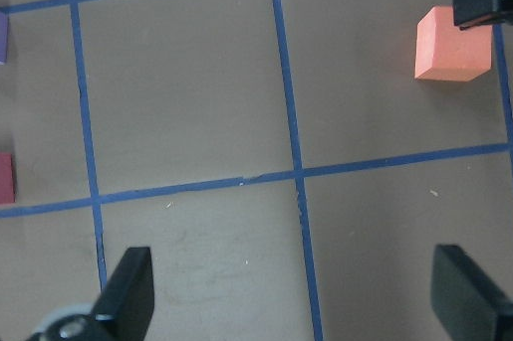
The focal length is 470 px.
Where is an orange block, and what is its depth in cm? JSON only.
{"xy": [452, 54], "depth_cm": 45.9}
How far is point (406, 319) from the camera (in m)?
0.516
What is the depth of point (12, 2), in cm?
55.8
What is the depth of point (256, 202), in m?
0.531
